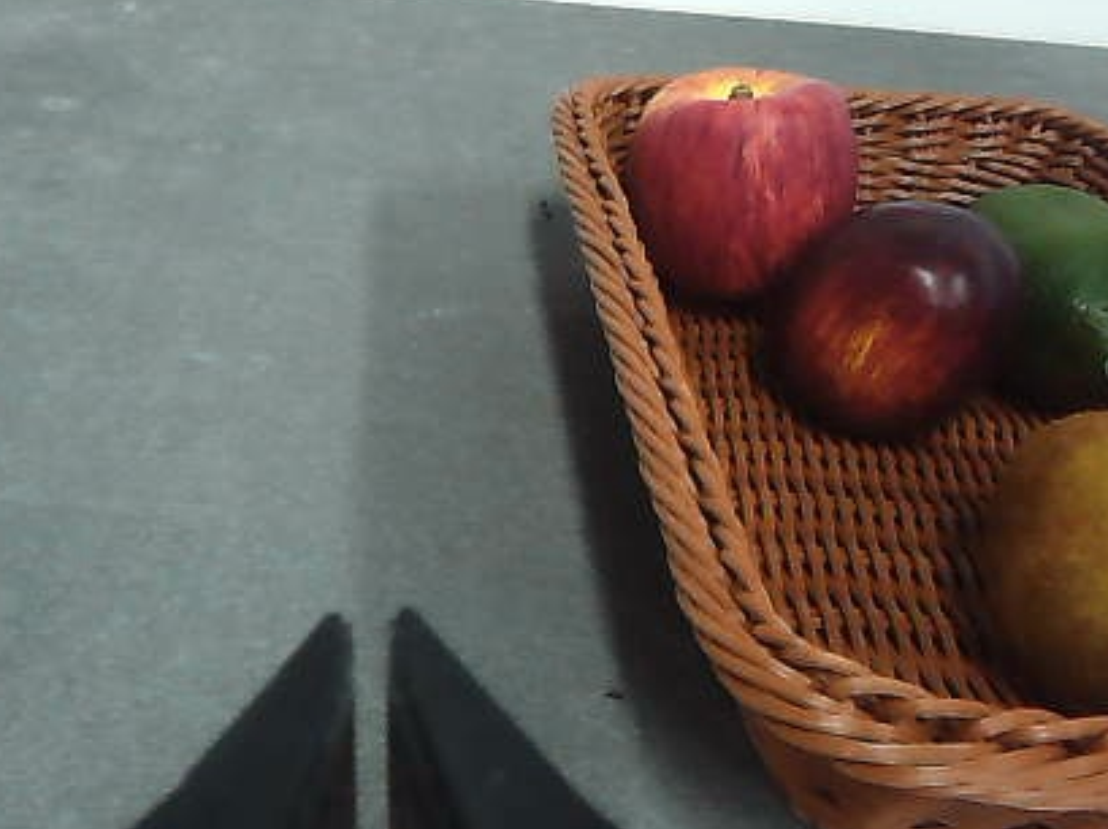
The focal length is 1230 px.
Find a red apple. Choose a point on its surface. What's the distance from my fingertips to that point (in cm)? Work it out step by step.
Where the fingertips would meet: at (382, 648), depth ≈ 12.3 cm
Red apple: at (740, 174), depth ≈ 36.2 cm
Ahead = object depth − fingertip depth = 36.2 − 12.3 = 23.9 cm
Right of the fingertips ≈ 10.7 cm
Down from the fingertips ≈ -8.2 cm
Total distance = √(ahead² + right² + down²) = √(23.9² + 10.7² + (-8.2)²) = 27.4 cm
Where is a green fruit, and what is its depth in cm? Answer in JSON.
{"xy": [1095, 272], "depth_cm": 33.8}
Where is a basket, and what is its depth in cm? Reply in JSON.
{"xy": [819, 548], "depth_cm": 30.9}
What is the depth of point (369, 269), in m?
0.433
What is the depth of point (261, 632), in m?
0.283
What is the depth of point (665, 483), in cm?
24.5
